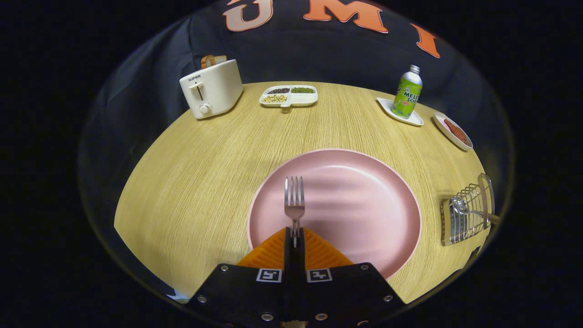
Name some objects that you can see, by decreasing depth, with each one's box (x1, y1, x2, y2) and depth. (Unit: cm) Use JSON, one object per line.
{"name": "white divided tray", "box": [259, 85, 318, 108], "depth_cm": 34.6}
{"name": "white toaster", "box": [179, 60, 243, 119], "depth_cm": 26.8}
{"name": "pink plate", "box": [248, 149, 421, 278], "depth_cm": 17.4}

